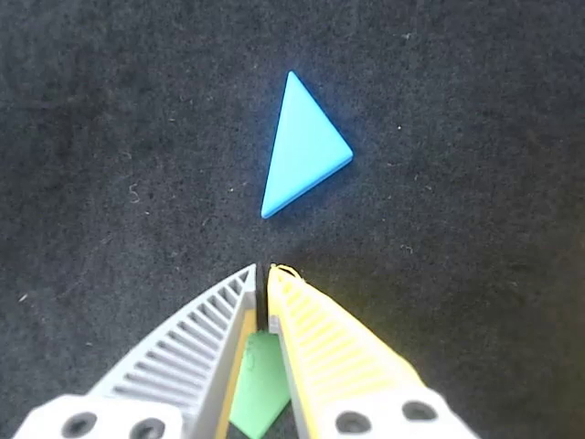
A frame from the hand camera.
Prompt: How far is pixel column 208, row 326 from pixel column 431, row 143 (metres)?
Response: 0.087 metres

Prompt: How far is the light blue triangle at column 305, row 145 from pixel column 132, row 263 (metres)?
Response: 0.068 metres

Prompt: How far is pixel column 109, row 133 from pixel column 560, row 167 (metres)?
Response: 0.145 metres

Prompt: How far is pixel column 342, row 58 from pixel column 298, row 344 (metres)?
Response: 0.091 metres

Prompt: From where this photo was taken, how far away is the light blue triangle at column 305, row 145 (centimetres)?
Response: 12.6 centimetres

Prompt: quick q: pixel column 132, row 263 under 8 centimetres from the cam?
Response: no

